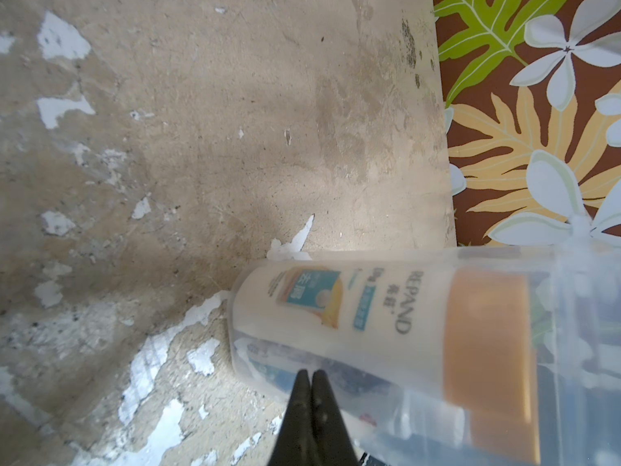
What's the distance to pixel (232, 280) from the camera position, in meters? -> 0.145
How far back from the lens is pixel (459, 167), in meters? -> 0.556
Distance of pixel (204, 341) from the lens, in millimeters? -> 131
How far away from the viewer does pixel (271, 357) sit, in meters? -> 0.116
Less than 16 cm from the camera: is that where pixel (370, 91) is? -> No
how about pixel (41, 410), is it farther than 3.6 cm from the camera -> Yes
